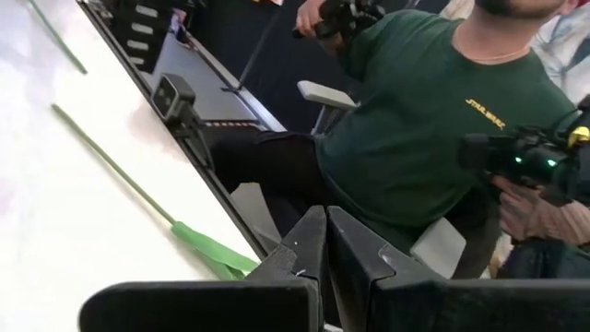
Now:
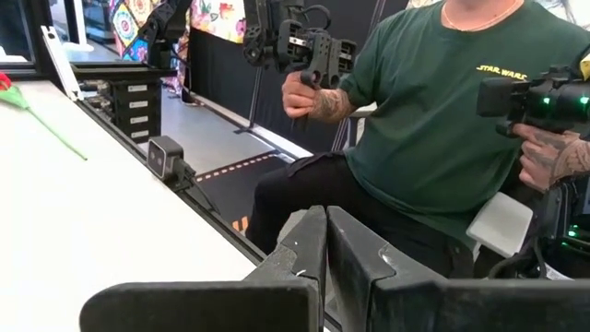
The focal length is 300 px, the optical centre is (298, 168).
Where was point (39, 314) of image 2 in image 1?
[17, 226]
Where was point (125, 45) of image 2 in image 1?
out of view
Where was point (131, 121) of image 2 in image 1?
[128, 43]
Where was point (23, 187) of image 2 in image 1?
[10, 81]
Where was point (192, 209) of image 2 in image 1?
[189, 161]
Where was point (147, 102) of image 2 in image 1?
[152, 30]
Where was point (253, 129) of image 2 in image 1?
[241, 92]
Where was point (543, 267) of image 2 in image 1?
hidden
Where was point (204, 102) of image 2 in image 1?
[197, 48]
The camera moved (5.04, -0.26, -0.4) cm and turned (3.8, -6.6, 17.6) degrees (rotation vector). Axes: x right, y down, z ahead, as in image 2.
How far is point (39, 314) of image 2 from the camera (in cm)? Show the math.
In image 1: (17, 226)
Lens distortion: small
With the camera's turn undone = (17, 226) rotated by (-3.8, 6.6, -17.6) degrees = (100, 313)
Disparity in x = 100 − 39 = 61 px
Pixels from centre = 100 − 298 = -198 px
Depth = (focal length × move right − pixels from centre × move ahead) / disparity = (300 × 5.04 − (-198) × (-0.4)) / 61 = (1512 − 79.2) / 61 = 1432.8 / 61 = 23.5 cm
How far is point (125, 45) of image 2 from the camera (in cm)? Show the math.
In image 1: out of view, so can't triangulate
Depth by eye ≈ 307.5 cm
